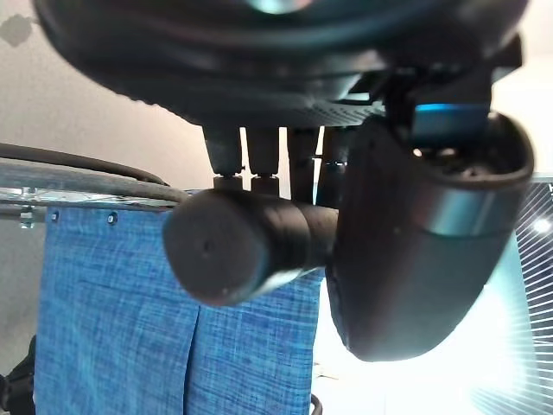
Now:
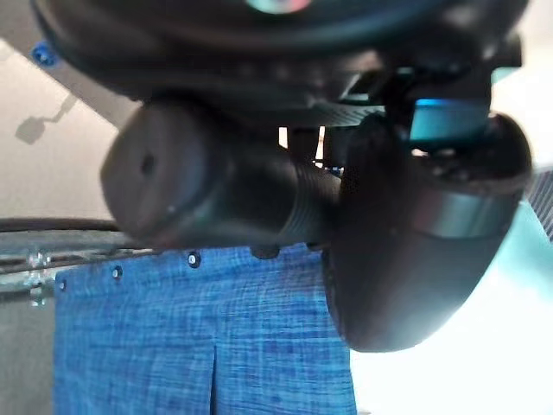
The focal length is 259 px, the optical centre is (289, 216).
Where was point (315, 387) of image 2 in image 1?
[281, 358]
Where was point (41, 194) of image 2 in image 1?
[22, 105]
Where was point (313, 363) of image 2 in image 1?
[283, 339]
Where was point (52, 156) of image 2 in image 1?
[36, 65]
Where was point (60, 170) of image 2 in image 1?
[43, 82]
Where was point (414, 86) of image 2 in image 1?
on the gripper
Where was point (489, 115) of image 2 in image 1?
on the gripper
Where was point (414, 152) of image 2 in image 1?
on the gripper
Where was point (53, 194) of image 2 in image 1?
[34, 108]
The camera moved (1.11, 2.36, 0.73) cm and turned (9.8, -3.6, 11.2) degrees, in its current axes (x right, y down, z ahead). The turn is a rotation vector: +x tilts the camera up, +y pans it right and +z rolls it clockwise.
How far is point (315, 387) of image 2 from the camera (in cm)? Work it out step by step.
Same point in image 1: (281, 358)
Lens distortion: small
Without the rotation = (281, 358) rotated by (-9.8, 3.6, -11.2) degrees = (333, 420)
Disparity in y = 420 − 387 = 33 px
Pixels from centre = 420 − 216 = 204 px
Depth = (focal length × move down − pixels from centre × move ahead) / disparity = (259 × 2.36 − 204 × 0.73) / 33 = (611.24 − 148.92) / 33 = 462.32 / 33 = 14.0 cm
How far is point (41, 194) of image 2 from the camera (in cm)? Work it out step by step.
Same point in image 1: (22, 105)
Lens distortion: too large to triangulate
Depth ≈ 57.5 cm
